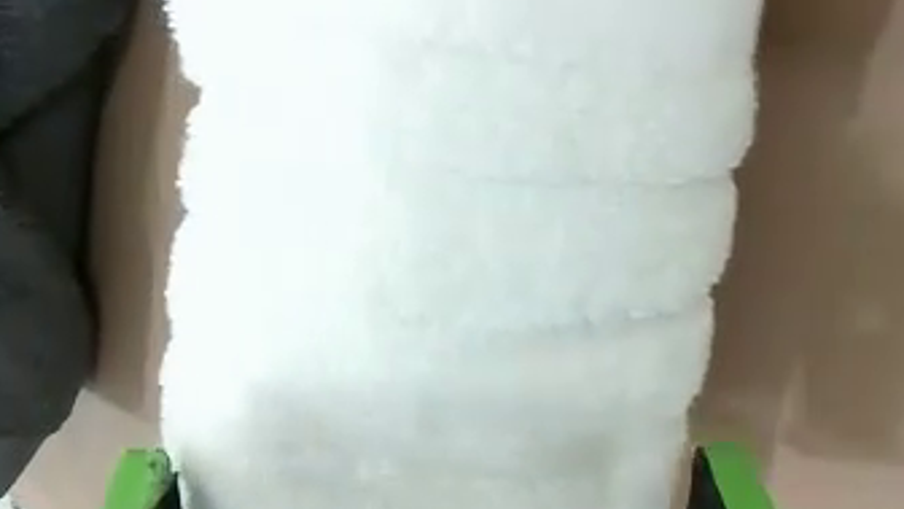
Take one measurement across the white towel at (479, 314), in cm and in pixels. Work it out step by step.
Physical size ≈ 7.4 cm
Edge pixels: (171, 310), (709, 318)
Apparent size = √((709 - 171)² + (318 - 310)²) = 538 px
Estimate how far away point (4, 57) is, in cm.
21.5
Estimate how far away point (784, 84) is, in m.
0.16
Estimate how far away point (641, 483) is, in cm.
13.2
